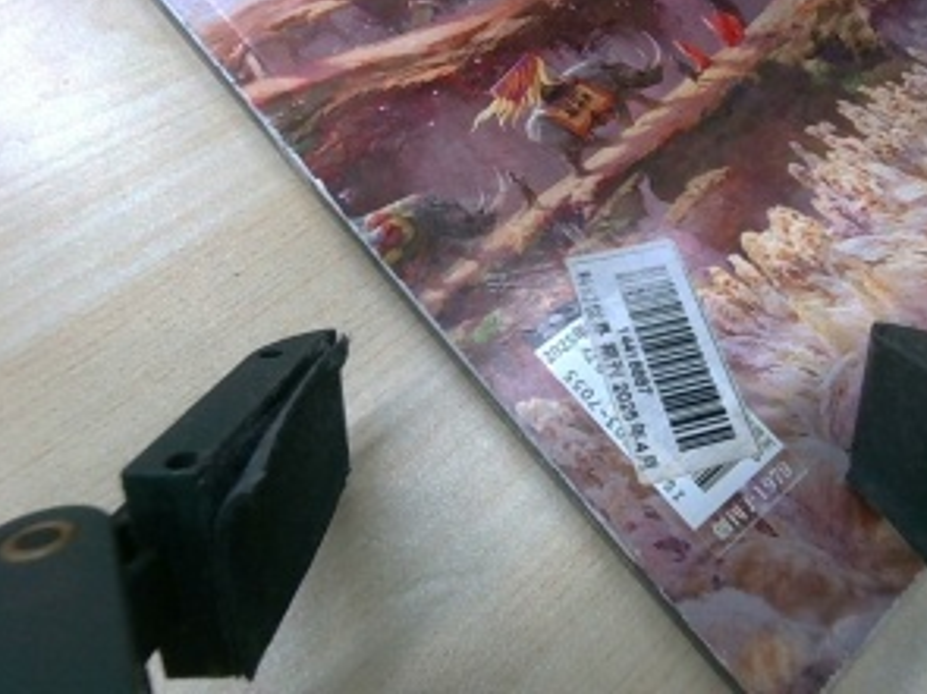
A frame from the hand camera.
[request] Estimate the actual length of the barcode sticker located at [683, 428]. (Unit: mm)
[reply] 39 mm
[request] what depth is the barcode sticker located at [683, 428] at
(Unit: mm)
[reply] 102 mm
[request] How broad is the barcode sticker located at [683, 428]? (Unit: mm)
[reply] 19 mm
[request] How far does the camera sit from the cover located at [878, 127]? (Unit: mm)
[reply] 133 mm
